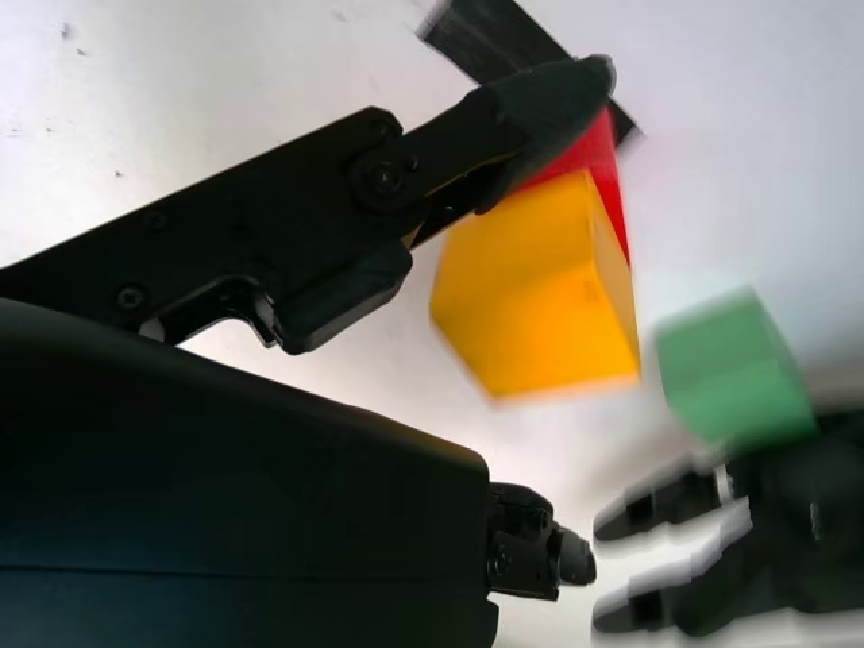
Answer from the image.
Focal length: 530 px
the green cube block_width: 59mm
